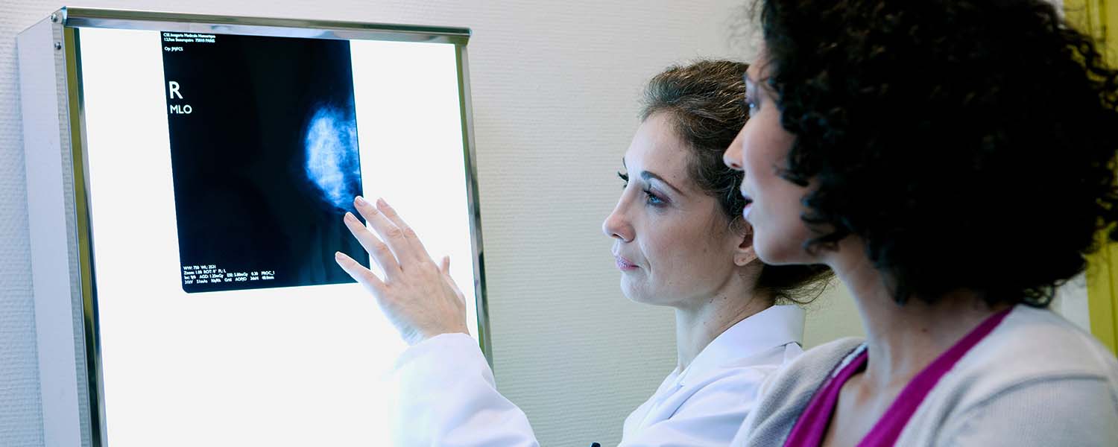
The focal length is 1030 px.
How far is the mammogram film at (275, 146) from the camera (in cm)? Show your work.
Endpoints: (258, 35), (258, 289)
True span ≈ 33.4 cm
Span in the image = 289 - 35 = 254 px
Distance = focal length · true span / span in the image = 1030 · 33.4 / 254 = 135.4 cm
